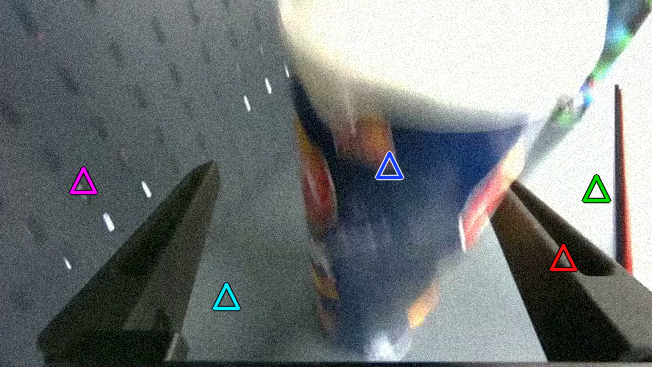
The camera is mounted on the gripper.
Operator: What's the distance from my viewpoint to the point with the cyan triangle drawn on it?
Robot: 9.8 inches
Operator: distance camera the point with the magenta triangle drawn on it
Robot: 6.8 inches
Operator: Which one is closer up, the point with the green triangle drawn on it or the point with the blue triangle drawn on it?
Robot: The point with the blue triangle drawn on it
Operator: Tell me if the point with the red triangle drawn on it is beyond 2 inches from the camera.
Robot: Yes
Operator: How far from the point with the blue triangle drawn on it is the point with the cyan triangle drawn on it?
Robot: 8.3 inches
